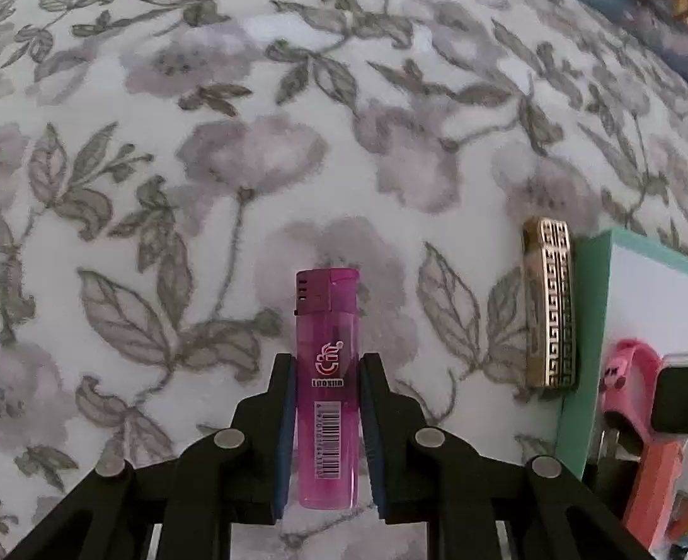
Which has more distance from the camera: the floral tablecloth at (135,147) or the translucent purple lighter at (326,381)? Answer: floral tablecloth
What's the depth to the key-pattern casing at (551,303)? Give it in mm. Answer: 159
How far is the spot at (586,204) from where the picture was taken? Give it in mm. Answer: 192
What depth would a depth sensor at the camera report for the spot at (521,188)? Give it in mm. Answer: 186
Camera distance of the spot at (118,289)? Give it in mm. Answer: 147
